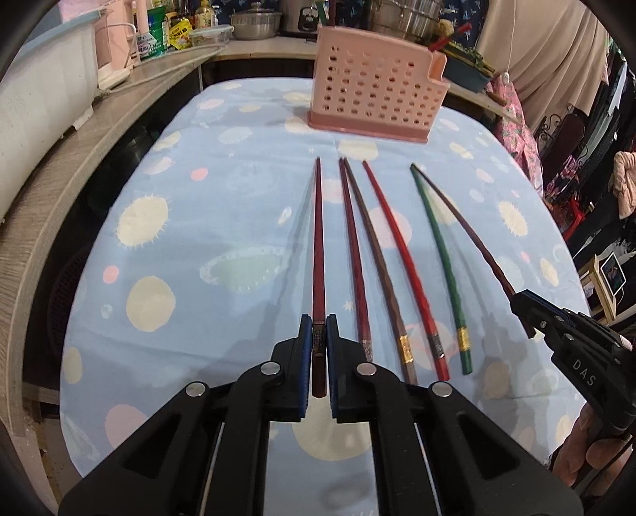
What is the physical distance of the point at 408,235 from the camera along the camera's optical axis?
0.22 metres

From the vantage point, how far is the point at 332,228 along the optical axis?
212 mm

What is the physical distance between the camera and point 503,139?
70.9cm

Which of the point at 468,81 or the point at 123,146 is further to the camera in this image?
the point at 468,81

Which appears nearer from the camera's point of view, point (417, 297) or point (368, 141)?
point (417, 297)

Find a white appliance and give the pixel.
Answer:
[40,91]

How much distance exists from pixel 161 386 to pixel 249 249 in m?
0.13

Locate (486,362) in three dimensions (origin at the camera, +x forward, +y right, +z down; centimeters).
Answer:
(16.1, 14.5, 9.1)

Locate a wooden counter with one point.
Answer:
(80, 151)

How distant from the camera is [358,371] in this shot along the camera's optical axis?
0.07 meters

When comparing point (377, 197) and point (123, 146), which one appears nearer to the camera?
point (377, 197)

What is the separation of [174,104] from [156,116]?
6.3cm

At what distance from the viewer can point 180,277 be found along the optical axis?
171 mm

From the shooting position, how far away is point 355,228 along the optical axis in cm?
21.5

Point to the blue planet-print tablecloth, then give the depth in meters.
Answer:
[179,254], 0.181 meters

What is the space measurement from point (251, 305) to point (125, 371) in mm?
117

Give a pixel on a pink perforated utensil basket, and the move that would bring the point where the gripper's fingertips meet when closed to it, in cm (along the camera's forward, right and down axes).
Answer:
(376,101), offset (13.3, 7.4, -23.7)

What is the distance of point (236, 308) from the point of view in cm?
16.6

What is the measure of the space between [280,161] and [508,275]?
0.28 meters

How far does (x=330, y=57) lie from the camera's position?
0.21 meters

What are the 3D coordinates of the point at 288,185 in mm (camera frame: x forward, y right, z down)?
(233, -30, -71)
